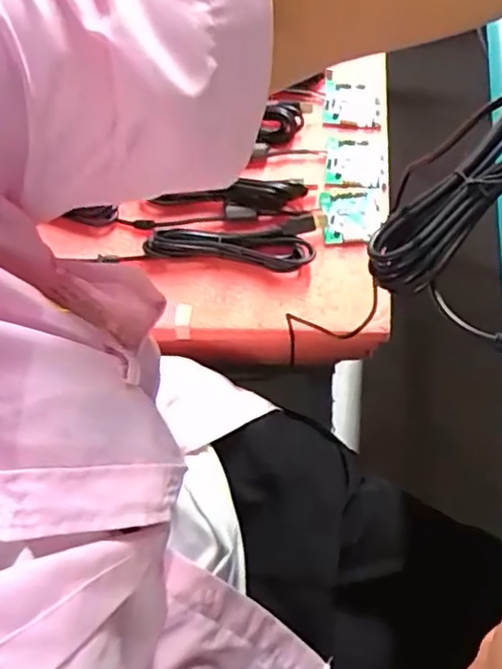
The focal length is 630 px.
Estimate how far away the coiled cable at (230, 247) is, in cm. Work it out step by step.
Opposite edges: (149, 236), (315, 256)
Actual span ≈ 15.1 cm
Apparent span = √((315 - 149)² + (256 - 236)²) = 167 px
Distance = focal length × actual span / apparent span = 630 × 15.1 / 167 = 57.0 cm
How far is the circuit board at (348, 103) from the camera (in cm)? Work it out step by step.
Opposite edges: (323, 108), (382, 108)
Actual span ≈ 6.1 cm
Apparent span = 382 - 323 = 59 px
Distance = focal length × actual span / apparent span = 630 × 6.1 / 59 = 65.1 cm
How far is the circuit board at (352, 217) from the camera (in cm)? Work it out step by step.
Opposite edges: (322, 214), (385, 214)
Actual span ≈ 6.0 cm
Apparent span = 385 - 322 = 63 px
Distance = focal length × actual span / apparent span = 630 × 6.0 / 63 = 60.0 cm
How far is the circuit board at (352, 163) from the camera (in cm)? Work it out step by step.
Opposite edges: (325, 163), (387, 163)
Actual span ≈ 6.0 cm
Apparent span = 387 - 325 = 62 px
Distance = focal length × actual span / apparent span = 630 × 6.0 / 62 = 61.0 cm
